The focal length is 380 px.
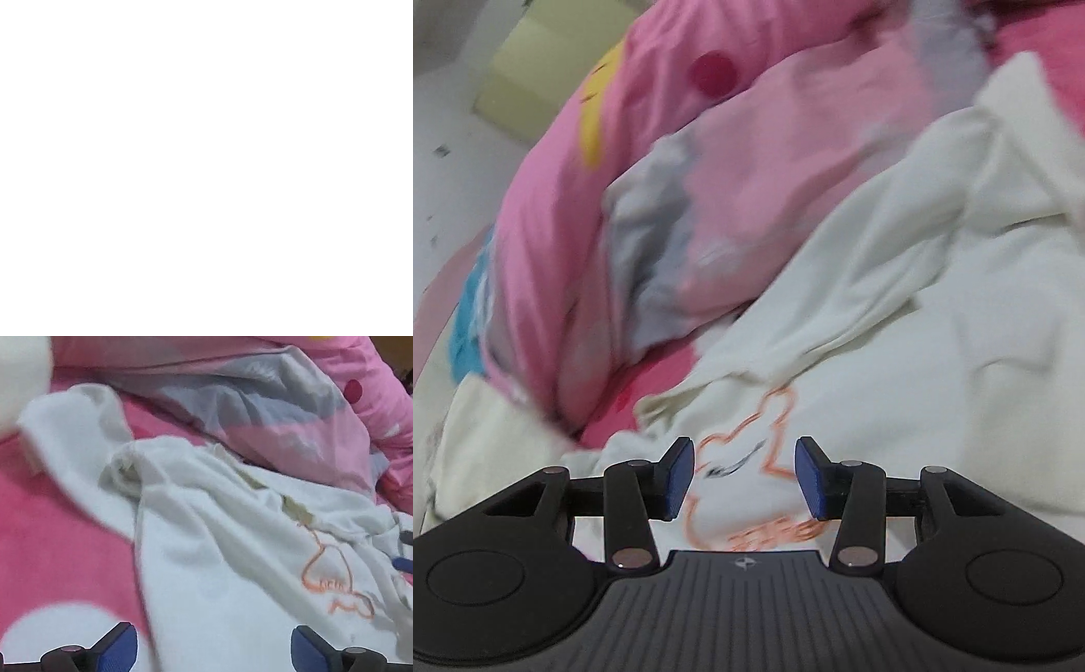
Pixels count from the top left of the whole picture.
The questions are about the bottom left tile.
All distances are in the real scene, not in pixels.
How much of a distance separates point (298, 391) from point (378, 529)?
0.258 meters

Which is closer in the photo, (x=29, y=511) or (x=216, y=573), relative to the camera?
(x=29, y=511)

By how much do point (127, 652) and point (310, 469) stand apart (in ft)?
1.502

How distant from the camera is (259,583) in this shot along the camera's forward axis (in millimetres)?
327

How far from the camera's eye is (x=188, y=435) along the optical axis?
1.672ft

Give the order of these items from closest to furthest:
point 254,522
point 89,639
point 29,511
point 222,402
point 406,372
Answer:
point 89,639 < point 29,511 < point 254,522 < point 222,402 < point 406,372

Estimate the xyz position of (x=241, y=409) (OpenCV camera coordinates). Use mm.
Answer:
(48, -132, 513)

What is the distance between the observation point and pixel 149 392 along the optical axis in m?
0.488

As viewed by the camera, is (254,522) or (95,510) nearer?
(95,510)

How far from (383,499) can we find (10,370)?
888mm

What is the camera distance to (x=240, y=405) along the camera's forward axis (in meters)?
0.511

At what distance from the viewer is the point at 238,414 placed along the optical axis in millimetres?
513

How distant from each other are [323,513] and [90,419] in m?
0.349

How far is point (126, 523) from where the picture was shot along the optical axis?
29.0 centimetres

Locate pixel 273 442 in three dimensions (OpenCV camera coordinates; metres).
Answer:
(0.094, -0.088, 0.522)

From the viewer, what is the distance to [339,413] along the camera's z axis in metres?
0.545

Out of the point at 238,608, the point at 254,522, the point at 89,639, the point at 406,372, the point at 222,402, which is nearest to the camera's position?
the point at 89,639

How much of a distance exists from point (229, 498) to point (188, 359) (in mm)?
226

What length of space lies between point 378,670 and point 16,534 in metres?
0.222

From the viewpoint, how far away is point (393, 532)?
0.587 meters

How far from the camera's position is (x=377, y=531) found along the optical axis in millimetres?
573

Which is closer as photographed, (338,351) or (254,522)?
(254,522)

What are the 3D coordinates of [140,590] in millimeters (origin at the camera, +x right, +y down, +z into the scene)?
(-46, 60, 252)
